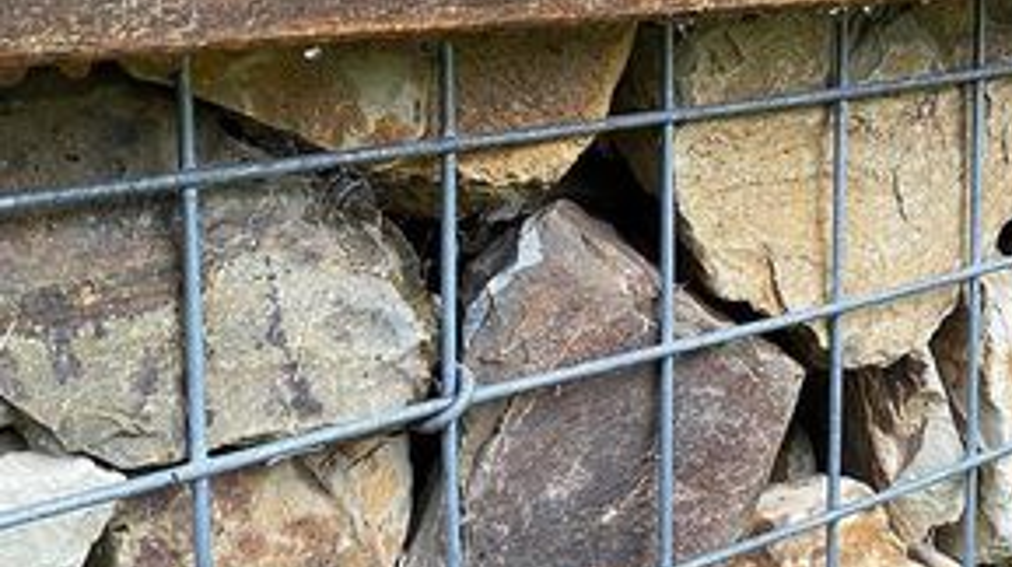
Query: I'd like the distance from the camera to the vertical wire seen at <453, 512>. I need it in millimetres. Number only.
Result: 1064
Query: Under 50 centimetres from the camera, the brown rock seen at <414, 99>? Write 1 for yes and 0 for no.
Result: 0
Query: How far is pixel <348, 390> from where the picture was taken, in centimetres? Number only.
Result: 104.4
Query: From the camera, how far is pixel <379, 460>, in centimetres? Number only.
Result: 107.4
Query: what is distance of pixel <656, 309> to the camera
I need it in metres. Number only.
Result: 1.140
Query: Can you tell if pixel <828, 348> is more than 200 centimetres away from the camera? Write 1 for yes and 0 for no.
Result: 0
